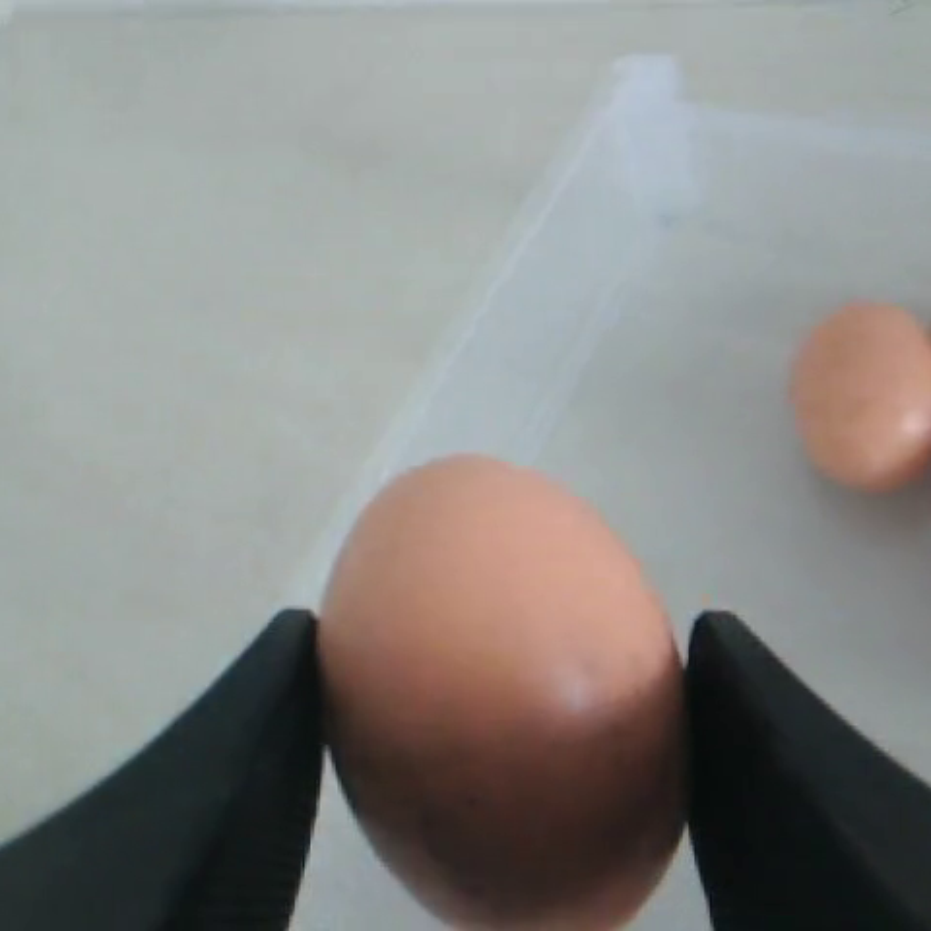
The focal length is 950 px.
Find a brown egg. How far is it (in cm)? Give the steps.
Pixel: (501, 660)
Endpoints: (329, 702), (681, 686)
Span in pixels = √((681 − 329)² + (702 − 686)²) = 352 px
True span ≈ 3.8 cm
Depth = focal length × true span ÷ span in pixels = 950 × 3.8 ÷ 352 = 10.3 cm
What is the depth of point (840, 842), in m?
0.07
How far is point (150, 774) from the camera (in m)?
0.08
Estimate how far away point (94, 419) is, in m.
0.46
